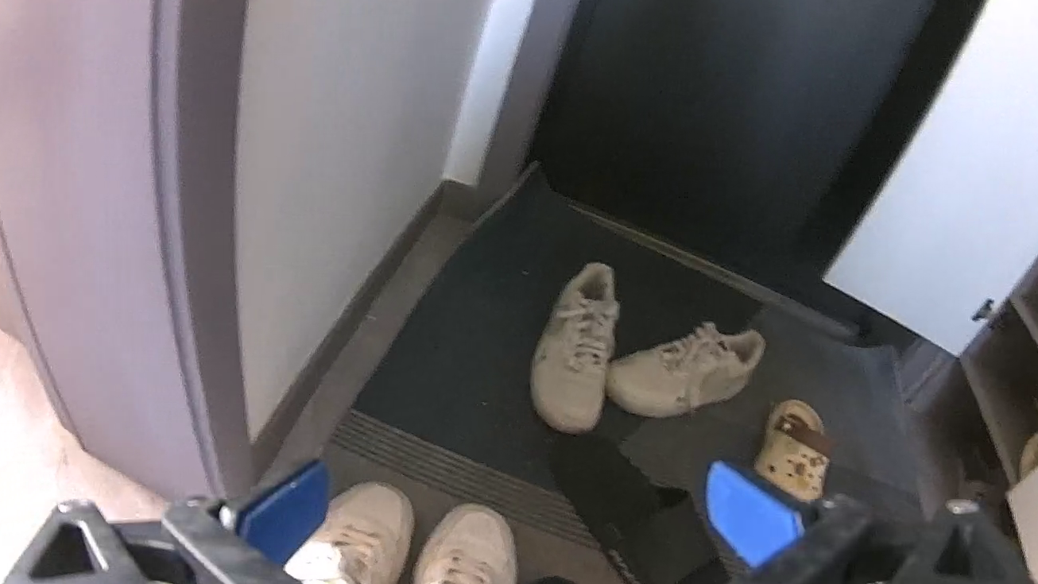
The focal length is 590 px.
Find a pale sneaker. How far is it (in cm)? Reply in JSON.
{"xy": [702, 368], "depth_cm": 86.8}
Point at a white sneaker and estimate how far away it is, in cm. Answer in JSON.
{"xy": [575, 350], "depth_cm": 84.0}
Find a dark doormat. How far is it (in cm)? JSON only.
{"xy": [451, 382], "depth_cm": 80.8}
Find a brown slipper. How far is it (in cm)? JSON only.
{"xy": [791, 461], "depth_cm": 79.3}
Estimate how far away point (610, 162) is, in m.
1.211
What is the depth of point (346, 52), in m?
0.487
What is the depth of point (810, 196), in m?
1.122
